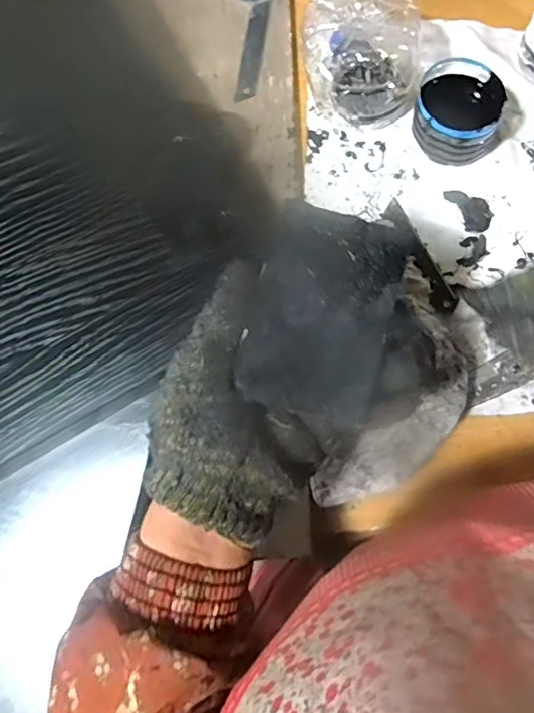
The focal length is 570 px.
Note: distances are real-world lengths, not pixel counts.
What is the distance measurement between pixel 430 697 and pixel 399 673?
0.040 ft

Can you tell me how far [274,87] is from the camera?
0.438 m

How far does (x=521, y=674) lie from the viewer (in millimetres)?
202

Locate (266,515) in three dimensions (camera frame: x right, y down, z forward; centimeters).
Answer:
(0.3, 7.2, 29.9)

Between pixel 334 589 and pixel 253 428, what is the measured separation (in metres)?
0.077

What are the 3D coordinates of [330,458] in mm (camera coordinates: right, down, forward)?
(43, 59, 373)

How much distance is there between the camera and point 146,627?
285mm

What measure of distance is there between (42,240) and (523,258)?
0.341 m

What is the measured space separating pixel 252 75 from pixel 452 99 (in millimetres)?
166

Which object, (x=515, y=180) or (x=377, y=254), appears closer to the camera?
(x=377, y=254)

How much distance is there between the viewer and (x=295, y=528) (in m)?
0.400

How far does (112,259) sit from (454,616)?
11.07 inches

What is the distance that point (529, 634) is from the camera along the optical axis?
21.7 cm

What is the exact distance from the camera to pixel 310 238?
0.278m

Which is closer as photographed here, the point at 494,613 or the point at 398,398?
the point at 494,613

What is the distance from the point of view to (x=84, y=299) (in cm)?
38.5

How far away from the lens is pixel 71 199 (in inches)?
15.64

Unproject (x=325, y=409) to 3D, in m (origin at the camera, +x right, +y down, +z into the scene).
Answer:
(0.030, 0.022, 0.281)

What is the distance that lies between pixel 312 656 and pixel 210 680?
0.061 m

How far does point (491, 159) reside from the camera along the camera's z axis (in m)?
0.412

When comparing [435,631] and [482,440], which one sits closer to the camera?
[435,631]

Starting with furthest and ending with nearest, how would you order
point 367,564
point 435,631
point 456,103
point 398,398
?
1. point 456,103
2. point 398,398
3. point 367,564
4. point 435,631

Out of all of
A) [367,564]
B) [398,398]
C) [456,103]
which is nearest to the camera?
[367,564]
